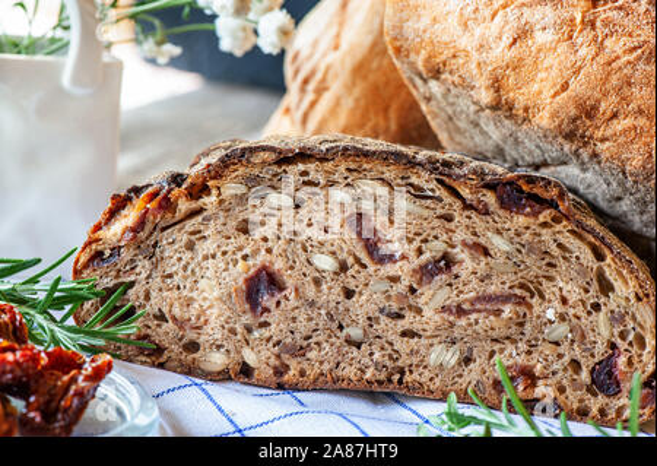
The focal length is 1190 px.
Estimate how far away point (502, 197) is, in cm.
35.7
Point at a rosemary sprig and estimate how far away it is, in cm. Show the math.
Pixel: (508, 422)
Opposite edges: (418, 425), (637, 411)
Size in the image = sqrt((637 - 418)^2 + (425 - 411)^2) = 219 px
True size ≈ 6.0 cm
Depth = focal length * true size / size in the image = 1190 * 6.0 / 219 = 32.6 cm
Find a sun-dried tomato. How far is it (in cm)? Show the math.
Pixel: (63, 398)
Opposite edges: (22, 434), (108, 357)
Size in the image = sqrt((108 - 22)^2 + (434 - 357)^2) = 115 px
True size ≈ 3.0 cm
Depth = focal length * true size / size in the image = 1190 * 3.0 / 115 = 31.0 cm
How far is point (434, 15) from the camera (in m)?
0.399
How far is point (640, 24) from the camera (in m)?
0.360
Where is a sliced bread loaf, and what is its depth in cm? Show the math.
Pixel: (380, 276)
Opposite edges: (91, 237), (651, 316)
Size in the image = sqrt((651 - 91)^2 + (316 - 237)^2) = 566 px
True size ≈ 17.6 cm
Depth = focal length * true size / size in the image = 1190 * 17.6 / 566 = 37.0 cm
